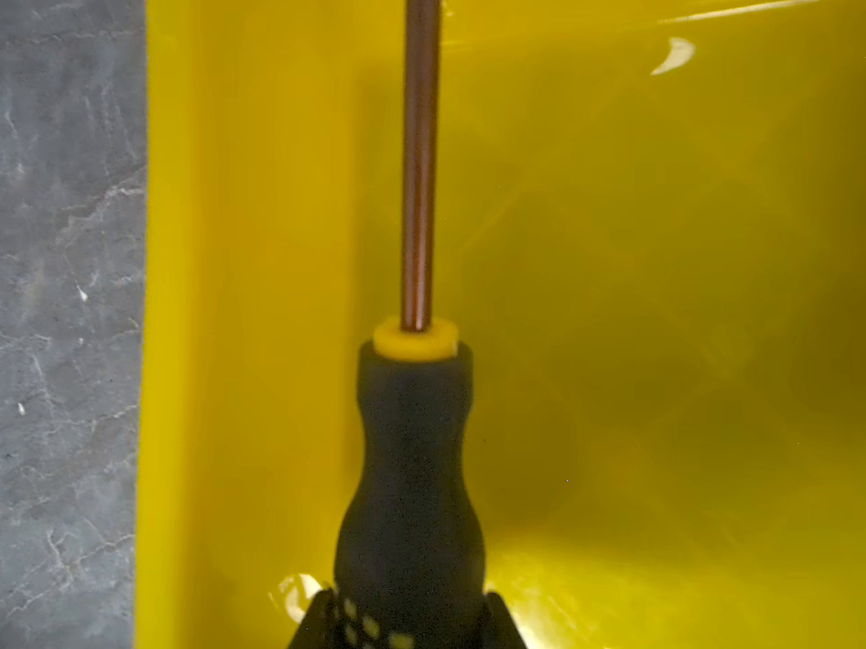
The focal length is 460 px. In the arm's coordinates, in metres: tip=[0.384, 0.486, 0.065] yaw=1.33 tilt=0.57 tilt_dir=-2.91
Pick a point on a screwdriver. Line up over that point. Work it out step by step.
Screwdriver: pixel (406, 644)
Spot straight below the gripper: (410, 611)
Offset right in the picture ≈ 0.007 m
Offset up in the picture ≈ 0.009 m (measured parallel to the ground, though from here the point appears below the landing spot)
Picture right, in the arm's axes = (cos(yaw), sin(yaw)) = (cos(1.33), sin(1.33)) = (0.238, 0.971)
Picture up, in the arm's axes = (-sin(yaw), cos(yaw)) = (-0.971, 0.238)
Move = offset right * picture right + offset up * picture up = 0.007 * (0.238, 0.971) + 0.009 * (-0.971, 0.238) = (-0.007, 0.009) m
Target = tip + move = (0.384, 0.486) + (-0.007, 0.009) = (0.377, 0.495) m
Length of the move = sqrt((-0.007)^2 + 0.009^2) = 0.011 m
Lined up already (within 0.02 m)? 0.011 < 0.02, so yes
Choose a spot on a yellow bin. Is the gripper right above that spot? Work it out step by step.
Yellow bin: pixel (762, 255)
Spot straight below the gripper: (410, 611)
Offset right in the picture ≈ 0.081 m
Offset up in the picture ≈ 0.073 m
Picture right, in the arm's axes = (cos(yaw), sin(yaw)) = (cos(1.33), sin(1.33)) = (0.238, 0.971)
Picture up, in the arm's axes = (-sin(yaw), cos(yaw)) = (-0.971, 0.238)
Move = offset right * picture right + offset up * picture up = 0.081 * (0.238, 0.971) + 0.073 * (-0.971, 0.238) = (-0.052, 0.096) m
Target = tip + move = (0.384, 0.486) + (-0.052, 0.096) = (0.332, 0.582) m
Length of the move = sqrt((-0.052)^2 + 0.096^2) = 0.109 m
Lined up (within 0.02 m)? 0.109 >= 0.02, so no
